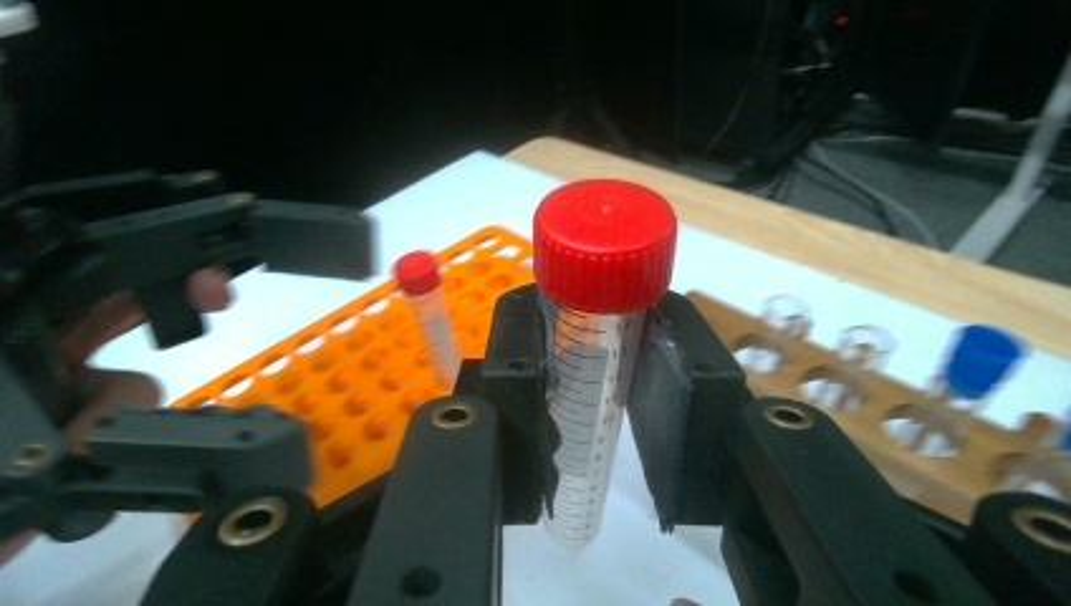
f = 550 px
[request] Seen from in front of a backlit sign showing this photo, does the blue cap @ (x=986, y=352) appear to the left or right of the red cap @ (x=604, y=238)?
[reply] right
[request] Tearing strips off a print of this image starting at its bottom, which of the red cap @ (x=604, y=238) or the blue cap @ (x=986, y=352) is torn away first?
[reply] the blue cap
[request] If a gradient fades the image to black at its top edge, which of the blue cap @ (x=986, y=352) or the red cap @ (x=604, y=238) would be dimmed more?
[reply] the red cap
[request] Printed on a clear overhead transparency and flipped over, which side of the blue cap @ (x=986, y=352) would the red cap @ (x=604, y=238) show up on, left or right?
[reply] right
